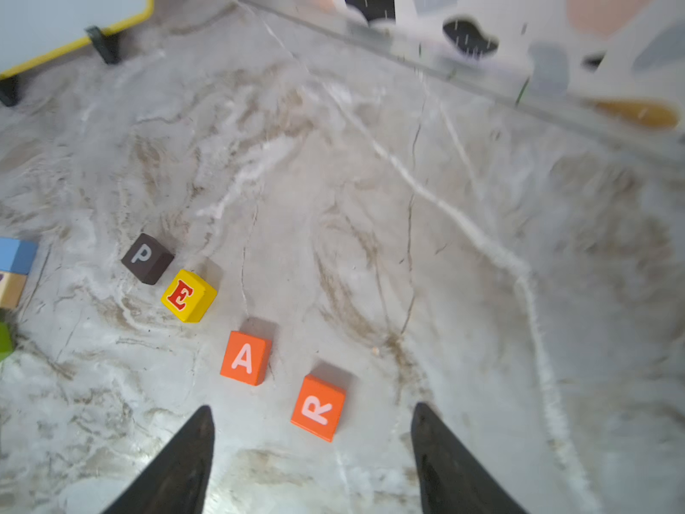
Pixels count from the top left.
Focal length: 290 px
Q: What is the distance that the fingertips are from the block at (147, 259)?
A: Something like 0.204m.
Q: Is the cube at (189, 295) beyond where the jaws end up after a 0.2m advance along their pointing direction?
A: No
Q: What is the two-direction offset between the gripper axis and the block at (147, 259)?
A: It's 0.140m to the left and 0.021m down in the gripper's frame.
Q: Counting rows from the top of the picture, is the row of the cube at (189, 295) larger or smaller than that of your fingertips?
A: The row number is smaller for the cube at (189, 295).
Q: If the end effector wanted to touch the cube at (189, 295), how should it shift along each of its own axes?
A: In the end effector's own frame, reaching the cube at (189, 295) takes a move of 0.096m to the left, 0.035m down and 0.120m forward.
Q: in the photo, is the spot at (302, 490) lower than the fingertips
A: Yes.
